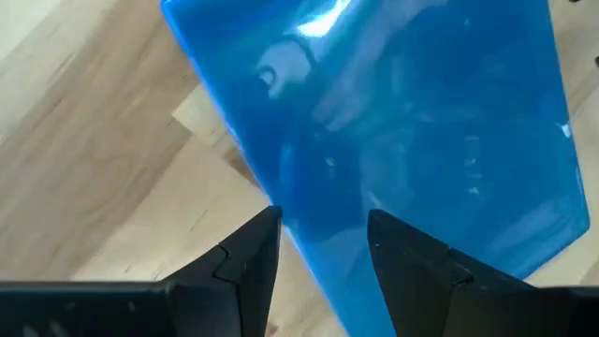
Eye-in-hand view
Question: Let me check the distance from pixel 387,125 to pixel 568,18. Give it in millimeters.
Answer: 125 mm

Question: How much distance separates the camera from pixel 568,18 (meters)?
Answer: 0.157 m

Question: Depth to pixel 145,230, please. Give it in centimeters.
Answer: 11.0 cm

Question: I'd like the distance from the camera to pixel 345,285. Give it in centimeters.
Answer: 13.3 cm

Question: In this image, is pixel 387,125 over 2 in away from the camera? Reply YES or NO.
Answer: YES

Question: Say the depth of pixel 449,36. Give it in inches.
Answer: 4.9 in

